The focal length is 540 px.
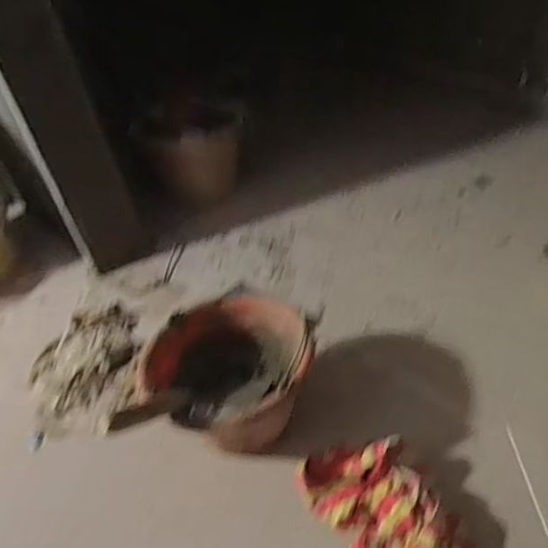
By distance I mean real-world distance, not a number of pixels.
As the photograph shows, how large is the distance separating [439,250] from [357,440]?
0.469m

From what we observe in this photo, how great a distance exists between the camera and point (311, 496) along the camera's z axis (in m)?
0.727

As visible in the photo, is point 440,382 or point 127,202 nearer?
point 440,382

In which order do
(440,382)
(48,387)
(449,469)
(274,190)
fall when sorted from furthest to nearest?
(274,190), (48,387), (440,382), (449,469)

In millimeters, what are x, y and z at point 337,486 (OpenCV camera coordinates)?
(90, 287, 720)

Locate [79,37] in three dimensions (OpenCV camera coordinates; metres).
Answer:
(-0.353, -0.437, 1.048)

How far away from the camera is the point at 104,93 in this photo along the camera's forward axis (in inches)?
44.25

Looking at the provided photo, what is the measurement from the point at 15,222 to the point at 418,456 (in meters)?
1.027

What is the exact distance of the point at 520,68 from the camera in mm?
1449

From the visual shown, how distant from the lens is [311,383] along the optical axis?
0.884 m

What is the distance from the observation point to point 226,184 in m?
1.298

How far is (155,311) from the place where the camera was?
1.111 metres

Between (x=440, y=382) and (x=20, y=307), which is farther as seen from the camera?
(x=20, y=307)

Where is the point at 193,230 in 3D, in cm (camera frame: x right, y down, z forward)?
(-17.8, -10.0, 126.8)

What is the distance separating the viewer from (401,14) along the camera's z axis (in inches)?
55.39

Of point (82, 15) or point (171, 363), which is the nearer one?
point (171, 363)

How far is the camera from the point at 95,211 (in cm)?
119.0

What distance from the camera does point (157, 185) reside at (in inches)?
48.50

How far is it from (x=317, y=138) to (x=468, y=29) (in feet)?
1.669

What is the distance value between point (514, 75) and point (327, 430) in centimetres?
116.8

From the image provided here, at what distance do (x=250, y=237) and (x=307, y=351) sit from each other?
0.545 meters

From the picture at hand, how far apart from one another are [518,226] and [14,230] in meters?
1.114

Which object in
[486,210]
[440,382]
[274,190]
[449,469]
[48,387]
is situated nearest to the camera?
[449,469]
